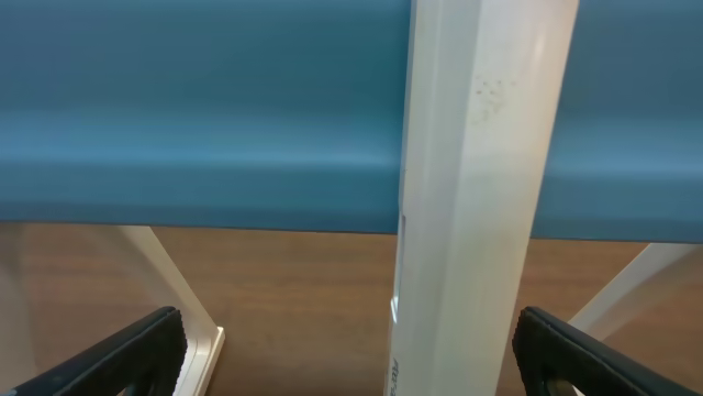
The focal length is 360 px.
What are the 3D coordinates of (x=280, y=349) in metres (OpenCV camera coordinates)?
(-0.059, 0.126, 0.304)

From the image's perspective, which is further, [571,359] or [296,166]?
[296,166]

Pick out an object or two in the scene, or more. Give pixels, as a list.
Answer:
- pipette (483, 198)

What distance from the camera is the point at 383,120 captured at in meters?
0.093

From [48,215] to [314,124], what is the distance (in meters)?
0.082

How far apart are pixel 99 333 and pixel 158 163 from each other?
30.5 centimetres

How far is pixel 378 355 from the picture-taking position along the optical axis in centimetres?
29.9

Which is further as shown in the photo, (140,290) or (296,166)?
(140,290)

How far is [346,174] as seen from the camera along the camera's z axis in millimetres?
95

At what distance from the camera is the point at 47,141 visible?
9.7cm

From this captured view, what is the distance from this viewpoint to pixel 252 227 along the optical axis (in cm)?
10.3

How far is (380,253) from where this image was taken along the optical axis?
404mm

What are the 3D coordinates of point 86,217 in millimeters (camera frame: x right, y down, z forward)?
(-77, 5, 104)

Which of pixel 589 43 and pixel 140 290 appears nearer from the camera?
pixel 589 43

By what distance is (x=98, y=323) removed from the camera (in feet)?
1.065

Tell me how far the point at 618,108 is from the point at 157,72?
4.68 inches

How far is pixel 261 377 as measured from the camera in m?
0.283

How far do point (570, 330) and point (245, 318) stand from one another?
29.9cm
